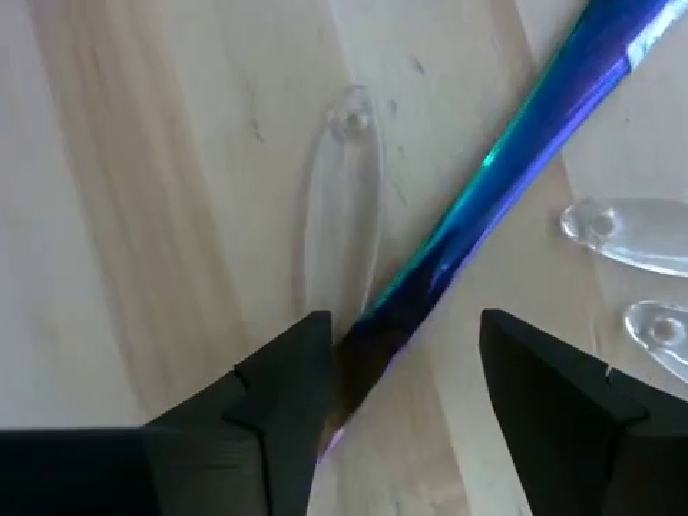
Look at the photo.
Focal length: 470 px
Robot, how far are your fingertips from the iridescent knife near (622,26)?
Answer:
89 millimetres.
